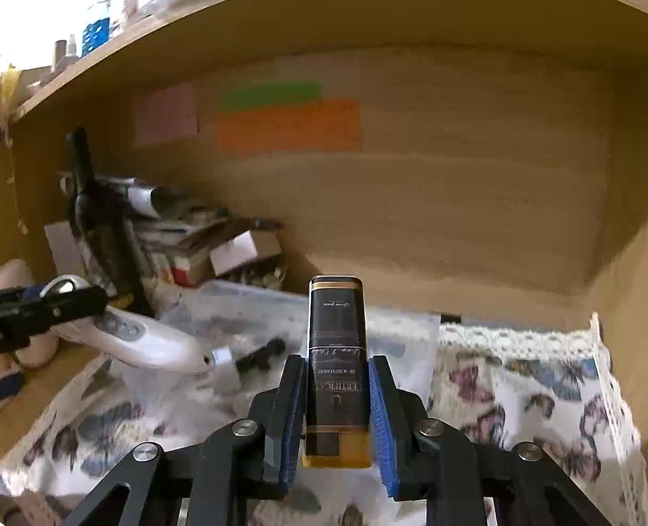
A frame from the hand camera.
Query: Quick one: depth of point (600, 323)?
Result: 261 millimeters
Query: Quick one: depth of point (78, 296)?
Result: 154 millimeters
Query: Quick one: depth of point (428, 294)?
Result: 425 millimeters
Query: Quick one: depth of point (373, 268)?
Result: 437 millimeters
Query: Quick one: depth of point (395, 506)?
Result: 185 millimeters
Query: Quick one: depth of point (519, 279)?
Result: 370 millimeters
